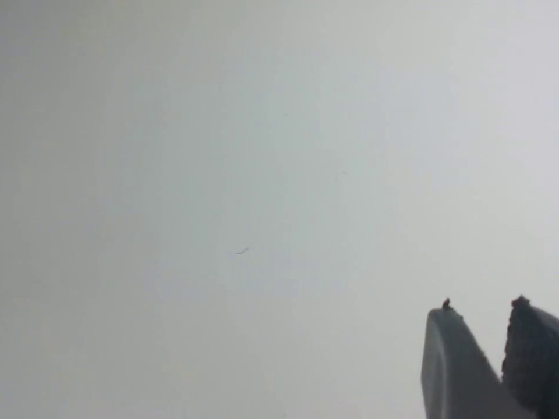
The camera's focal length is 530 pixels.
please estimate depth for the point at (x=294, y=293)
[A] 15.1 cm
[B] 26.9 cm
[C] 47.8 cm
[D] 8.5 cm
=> [C]
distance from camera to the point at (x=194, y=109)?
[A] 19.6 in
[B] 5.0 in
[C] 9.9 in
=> [A]
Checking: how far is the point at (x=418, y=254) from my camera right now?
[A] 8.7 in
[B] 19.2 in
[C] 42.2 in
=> [B]
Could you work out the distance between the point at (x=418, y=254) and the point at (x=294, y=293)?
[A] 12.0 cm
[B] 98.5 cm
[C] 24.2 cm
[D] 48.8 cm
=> [A]
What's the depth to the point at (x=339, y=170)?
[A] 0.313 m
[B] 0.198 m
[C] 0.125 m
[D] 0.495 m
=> [D]
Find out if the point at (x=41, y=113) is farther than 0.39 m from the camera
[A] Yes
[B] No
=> [A]
